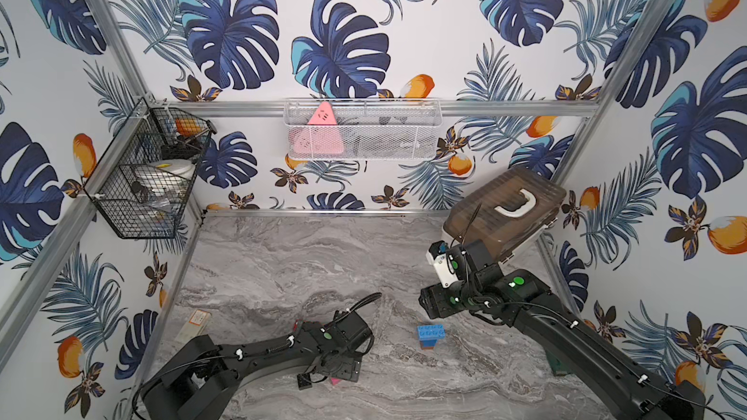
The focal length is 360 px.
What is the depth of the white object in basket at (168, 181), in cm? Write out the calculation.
True size ≈ 11.0 cm
Edges: (144, 181), (193, 181)
Apparent size = 193 - 144 = 49 px
Distance from the camera = focal length * true size / apparent size = 360 * 11.0 / 49 = 80.8 cm
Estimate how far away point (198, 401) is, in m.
0.439
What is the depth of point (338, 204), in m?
1.268
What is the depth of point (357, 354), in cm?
82.1
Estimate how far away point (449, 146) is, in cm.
107.9
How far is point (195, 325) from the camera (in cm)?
95.5
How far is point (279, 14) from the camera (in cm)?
79.5
